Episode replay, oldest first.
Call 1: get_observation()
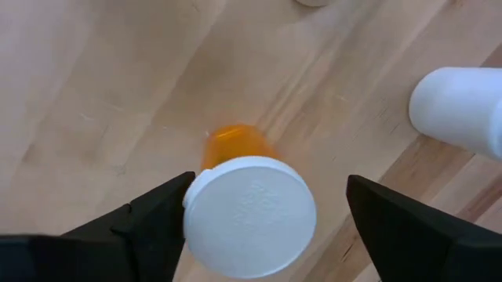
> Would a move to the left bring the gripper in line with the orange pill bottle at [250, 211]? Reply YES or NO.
YES
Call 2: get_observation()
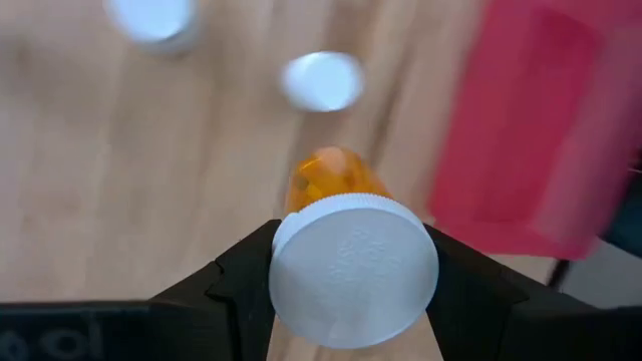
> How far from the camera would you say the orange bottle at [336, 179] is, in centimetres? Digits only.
10.7
